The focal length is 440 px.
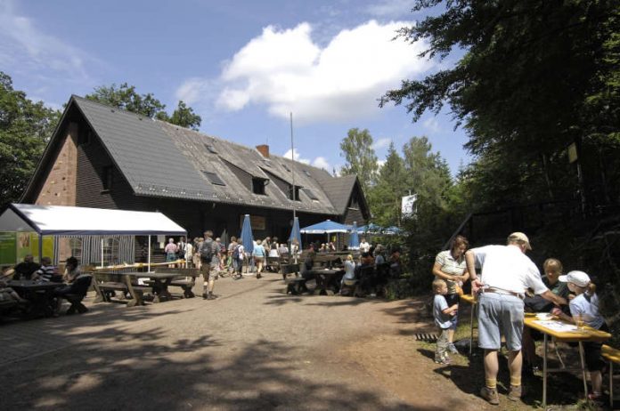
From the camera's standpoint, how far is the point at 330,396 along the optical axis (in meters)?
4.41

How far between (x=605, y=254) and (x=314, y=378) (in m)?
5.68

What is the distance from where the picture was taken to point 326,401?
427cm

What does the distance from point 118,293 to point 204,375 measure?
9570 millimetres

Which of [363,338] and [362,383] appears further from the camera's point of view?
[363,338]

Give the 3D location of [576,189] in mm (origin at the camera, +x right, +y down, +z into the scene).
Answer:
(7420, -434, 12336)

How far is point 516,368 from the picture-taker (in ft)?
14.1

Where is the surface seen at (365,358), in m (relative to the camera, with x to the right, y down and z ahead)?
(0.73, 2.00, 5.78)

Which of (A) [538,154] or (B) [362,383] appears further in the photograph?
(A) [538,154]

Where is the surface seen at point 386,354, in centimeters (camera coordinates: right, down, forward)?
(103, 202, 601)

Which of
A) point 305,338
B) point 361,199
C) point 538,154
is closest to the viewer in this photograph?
point 305,338

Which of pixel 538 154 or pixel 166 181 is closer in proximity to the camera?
pixel 538 154

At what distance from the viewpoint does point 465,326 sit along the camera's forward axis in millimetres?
7215

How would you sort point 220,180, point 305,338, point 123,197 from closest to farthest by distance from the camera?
1. point 305,338
2. point 123,197
3. point 220,180

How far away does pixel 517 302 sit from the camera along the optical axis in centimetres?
419

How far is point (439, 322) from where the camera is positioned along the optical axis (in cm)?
558

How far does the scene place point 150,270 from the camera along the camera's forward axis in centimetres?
1741

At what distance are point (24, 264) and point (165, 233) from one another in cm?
621

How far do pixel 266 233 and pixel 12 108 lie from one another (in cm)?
2081

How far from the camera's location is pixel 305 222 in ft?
102

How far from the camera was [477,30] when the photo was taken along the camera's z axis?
23.9 ft

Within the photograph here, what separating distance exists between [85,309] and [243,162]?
1995 cm

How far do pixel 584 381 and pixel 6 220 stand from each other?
1492cm
